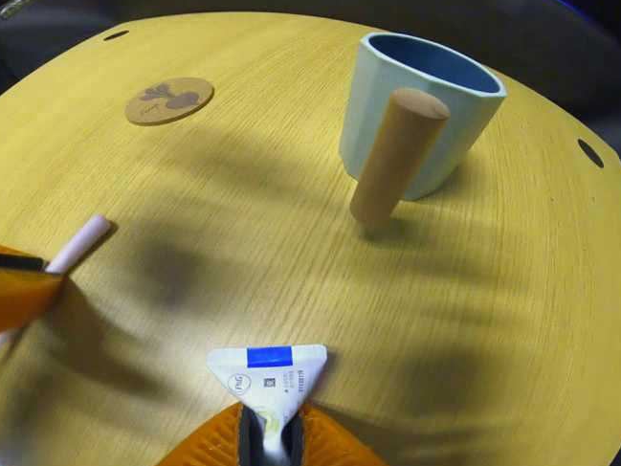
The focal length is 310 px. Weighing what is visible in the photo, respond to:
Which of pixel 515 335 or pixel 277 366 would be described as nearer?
pixel 277 366

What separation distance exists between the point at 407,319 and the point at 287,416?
0.278ft

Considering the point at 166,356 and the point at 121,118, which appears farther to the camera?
the point at 121,118

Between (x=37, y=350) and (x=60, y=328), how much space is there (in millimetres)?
27

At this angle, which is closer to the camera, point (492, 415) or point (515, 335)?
point (492, 415)

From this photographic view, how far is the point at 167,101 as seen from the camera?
23.2 centimetres

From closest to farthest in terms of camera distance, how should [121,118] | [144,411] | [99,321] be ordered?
[144,411], [99,321], [121,118]

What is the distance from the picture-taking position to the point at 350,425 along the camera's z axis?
121 millimetres

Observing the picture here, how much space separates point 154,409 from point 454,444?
0.17 metres

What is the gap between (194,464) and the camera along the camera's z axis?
0.07m

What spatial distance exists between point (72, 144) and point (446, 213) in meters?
0.31

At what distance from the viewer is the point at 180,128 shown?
0.22 metres

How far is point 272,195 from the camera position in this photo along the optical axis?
18.6 centimetres

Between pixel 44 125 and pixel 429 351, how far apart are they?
16.61 inches

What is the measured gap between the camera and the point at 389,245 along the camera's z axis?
6.86 inches

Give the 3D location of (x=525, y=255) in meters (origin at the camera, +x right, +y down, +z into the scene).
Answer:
(0.157, 0.010, 0.182)

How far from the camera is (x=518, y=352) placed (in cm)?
14.6

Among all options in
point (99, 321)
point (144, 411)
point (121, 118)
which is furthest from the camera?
point (121, 118)

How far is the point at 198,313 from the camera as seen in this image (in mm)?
144

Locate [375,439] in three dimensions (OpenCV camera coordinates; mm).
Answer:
(37, 113, 118)

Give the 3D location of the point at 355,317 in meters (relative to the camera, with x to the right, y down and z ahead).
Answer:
(0.024, 0.048, 0.150)

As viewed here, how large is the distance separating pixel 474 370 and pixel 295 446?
0.11 metres

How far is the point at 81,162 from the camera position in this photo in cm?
19.5
